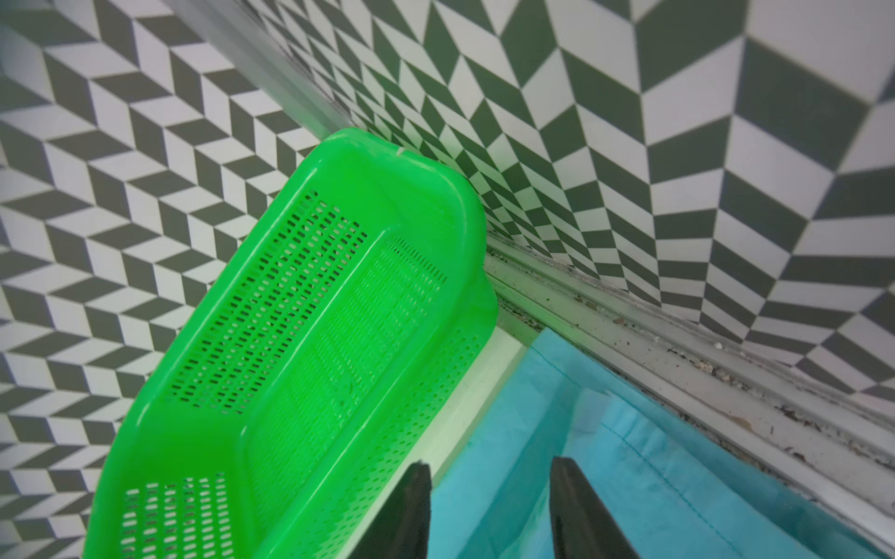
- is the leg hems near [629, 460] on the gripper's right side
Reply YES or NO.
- YES
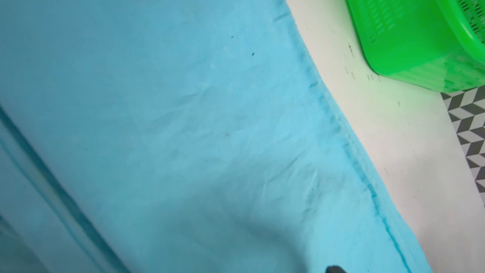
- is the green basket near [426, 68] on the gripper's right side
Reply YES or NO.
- YES
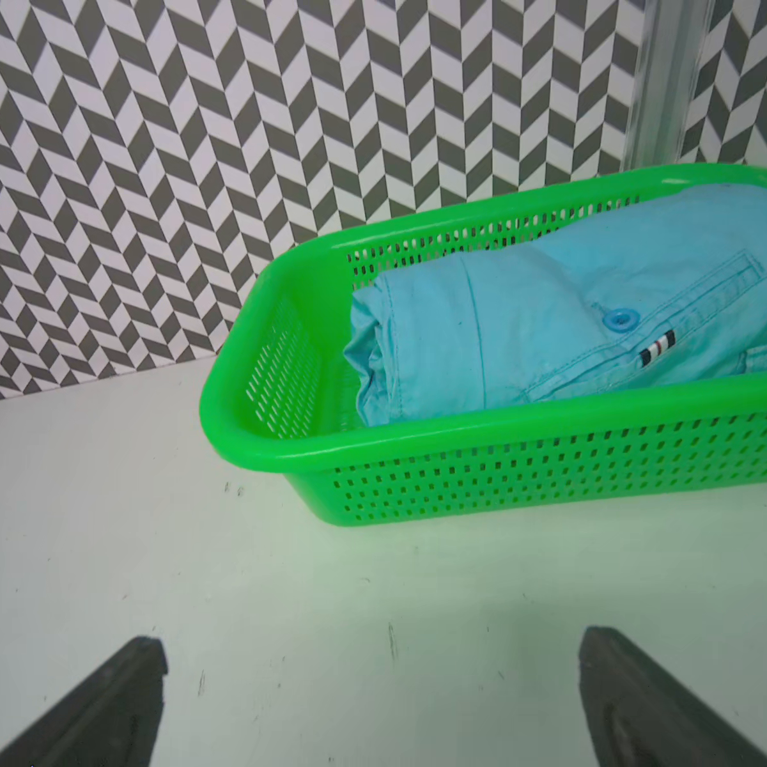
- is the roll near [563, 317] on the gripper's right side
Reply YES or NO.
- YES
